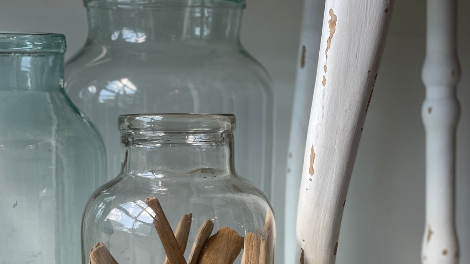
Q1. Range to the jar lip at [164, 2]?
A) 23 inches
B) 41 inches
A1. B) 41 inches

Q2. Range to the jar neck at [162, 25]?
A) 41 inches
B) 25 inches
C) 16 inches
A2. A) 41 inches

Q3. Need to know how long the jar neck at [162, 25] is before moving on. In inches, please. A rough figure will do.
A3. 6 inches

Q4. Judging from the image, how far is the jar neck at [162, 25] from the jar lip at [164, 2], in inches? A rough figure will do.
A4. 1 inch

